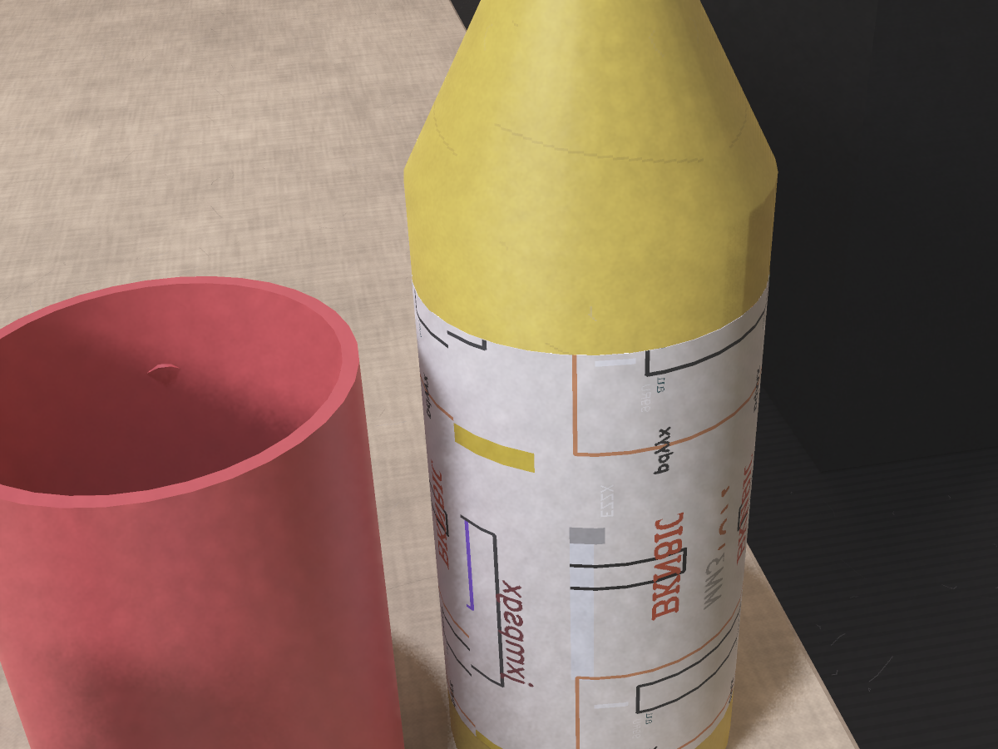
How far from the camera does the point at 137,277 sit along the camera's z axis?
1.649ft

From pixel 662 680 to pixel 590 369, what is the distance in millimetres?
78

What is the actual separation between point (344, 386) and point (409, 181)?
1.50 inches

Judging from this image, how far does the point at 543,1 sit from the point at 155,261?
35.1 centimetres

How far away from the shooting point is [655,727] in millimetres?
259

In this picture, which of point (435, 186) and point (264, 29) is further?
point (264, 29)

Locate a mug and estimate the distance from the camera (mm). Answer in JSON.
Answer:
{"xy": [200, 563], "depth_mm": 198}

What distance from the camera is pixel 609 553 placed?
0.23 m

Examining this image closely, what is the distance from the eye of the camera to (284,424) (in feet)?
0.86

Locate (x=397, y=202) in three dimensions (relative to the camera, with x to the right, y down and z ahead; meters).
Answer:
(-0.045, -0.076, 0.555)

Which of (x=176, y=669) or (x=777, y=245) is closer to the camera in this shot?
(x=176, y=669)

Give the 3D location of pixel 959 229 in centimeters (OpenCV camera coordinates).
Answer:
(48.7, -15.4, 131.8)

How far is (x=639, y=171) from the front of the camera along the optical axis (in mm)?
197

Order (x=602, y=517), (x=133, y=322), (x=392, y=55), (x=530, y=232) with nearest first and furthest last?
1. (x=530, y=232)
2. (x=602, y=517)
3. (x=133, y=322)
4. (x=392, y=55)

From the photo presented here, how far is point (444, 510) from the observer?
24.8cm

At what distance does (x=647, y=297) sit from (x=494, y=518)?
0.06 meters

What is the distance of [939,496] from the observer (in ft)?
4.66

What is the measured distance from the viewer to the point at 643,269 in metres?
0.20
